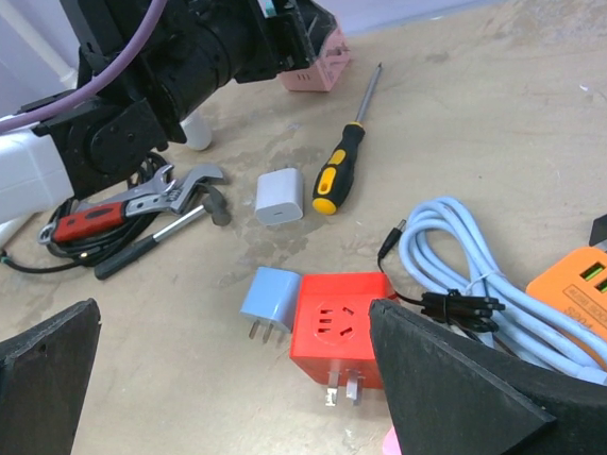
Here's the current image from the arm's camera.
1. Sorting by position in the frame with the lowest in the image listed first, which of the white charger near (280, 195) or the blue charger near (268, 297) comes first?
The blue charger.
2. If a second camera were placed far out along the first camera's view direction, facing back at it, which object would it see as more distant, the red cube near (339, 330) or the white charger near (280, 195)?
The red cube.
